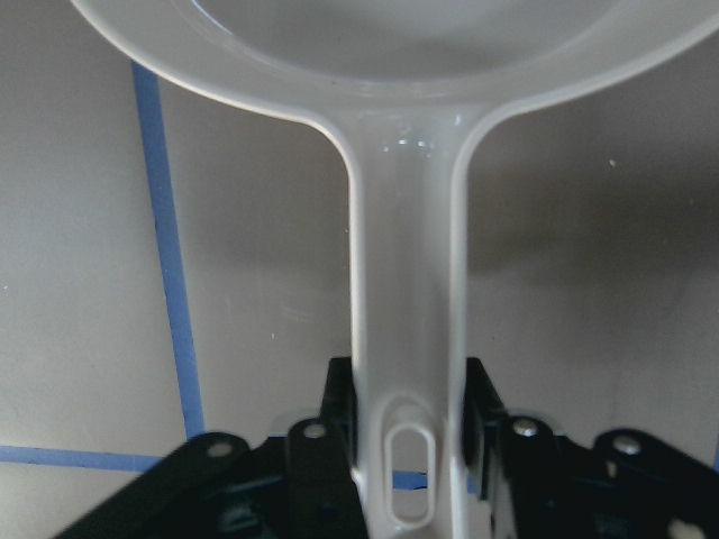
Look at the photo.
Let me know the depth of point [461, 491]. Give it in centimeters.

14.8

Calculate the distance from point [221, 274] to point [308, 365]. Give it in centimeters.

5.4

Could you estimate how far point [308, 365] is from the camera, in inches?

9.1

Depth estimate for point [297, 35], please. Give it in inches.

7.4

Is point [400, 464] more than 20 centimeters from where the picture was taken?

yes

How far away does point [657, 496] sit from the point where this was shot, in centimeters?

9.5

